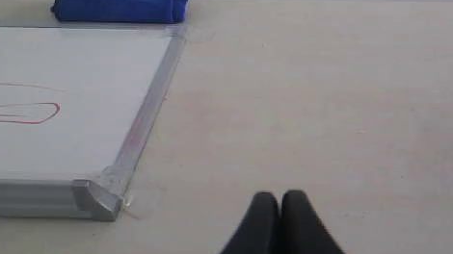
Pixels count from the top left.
Question: Would the board at [65, 109] remain out ahead of the end effector after it moves 14 cm forward?
Answer: Yes.

Question: For the next grasp on the board at [65, 109], shift left or shift right?
Answer: Left.

